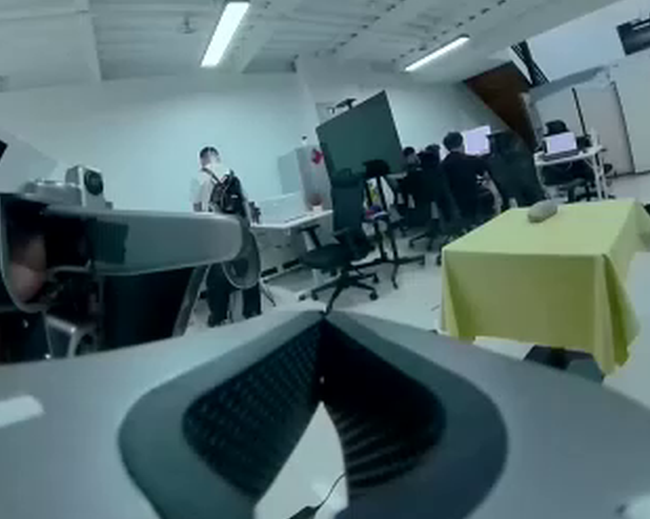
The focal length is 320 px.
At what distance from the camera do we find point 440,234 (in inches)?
142.42

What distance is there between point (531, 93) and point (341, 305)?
16.563 ft

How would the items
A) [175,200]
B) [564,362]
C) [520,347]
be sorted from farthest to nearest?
[175,200] → [520,347] → [564,362]

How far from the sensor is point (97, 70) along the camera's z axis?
2471 mm

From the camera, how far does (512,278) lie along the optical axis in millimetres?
994

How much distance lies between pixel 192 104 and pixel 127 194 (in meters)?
1.313

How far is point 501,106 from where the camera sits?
198.73 inches

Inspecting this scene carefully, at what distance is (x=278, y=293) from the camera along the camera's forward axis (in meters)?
3.500

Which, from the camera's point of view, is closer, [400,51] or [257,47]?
[257,47]

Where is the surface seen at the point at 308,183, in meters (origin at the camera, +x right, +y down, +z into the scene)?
(-0.197, -0.856, 3.565)

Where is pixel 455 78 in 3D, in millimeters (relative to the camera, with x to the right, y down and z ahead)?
(2561, -3331, 5088)

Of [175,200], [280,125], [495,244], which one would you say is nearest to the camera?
[495,244]

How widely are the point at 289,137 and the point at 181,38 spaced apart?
184.1cm

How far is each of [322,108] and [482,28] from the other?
2.725 m

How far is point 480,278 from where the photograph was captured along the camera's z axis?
1.114m

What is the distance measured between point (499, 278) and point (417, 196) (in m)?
2.651

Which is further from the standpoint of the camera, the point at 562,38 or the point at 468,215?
the point at 562,38

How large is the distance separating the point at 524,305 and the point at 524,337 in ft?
0.423

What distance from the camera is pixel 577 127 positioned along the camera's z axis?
159.66 inches

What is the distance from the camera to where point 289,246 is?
3.870 m

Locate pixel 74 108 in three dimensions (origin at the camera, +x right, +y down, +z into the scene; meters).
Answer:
(-2.788, -1.453, 2.664)

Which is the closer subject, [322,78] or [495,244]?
[495,244]

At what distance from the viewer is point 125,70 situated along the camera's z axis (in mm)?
2849
